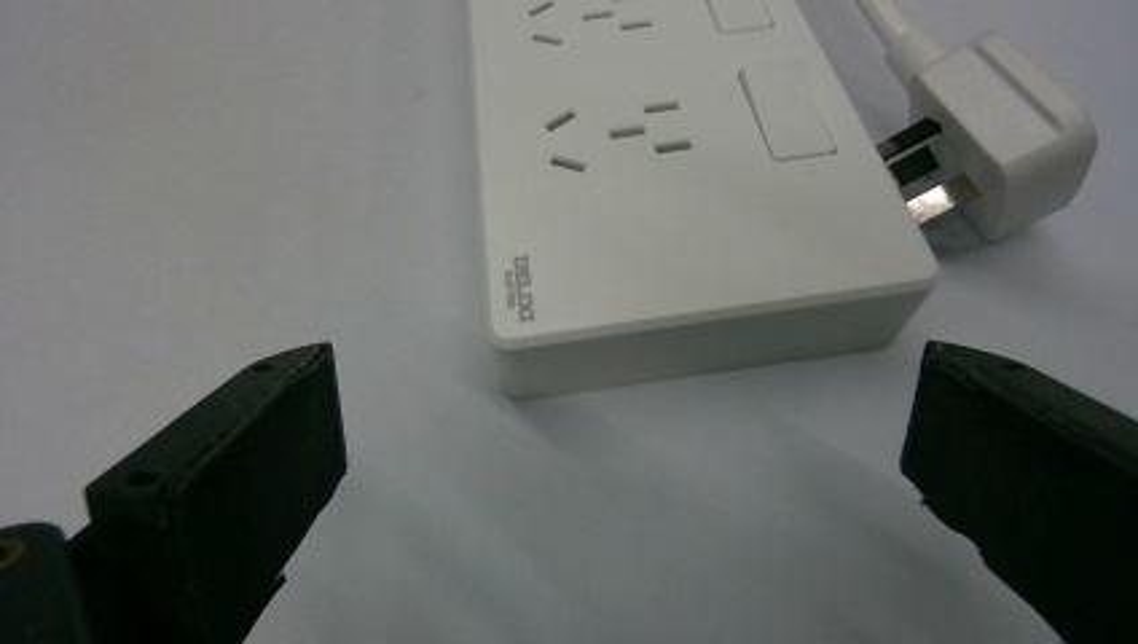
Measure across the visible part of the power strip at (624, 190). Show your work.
Physical size ≈ 8.4 cm
Endpoints: (482, 200), (887, 172)
Size in the image = √((887 − 482)² + (200 − 172)²) = 406 px
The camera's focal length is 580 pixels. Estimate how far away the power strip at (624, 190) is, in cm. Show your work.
Depth = focal length × physical size ÷ size in the image = 580 × 8.4 ÷ 406 = 12.0 cm
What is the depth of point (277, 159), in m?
0.170
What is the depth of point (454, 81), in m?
0.182
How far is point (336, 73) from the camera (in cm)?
18.8
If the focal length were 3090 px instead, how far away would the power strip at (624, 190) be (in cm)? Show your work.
Depth = focal length × physical size ÷ size in the image = 3090 × 8.4 ÷ 406 = 63.9 cm
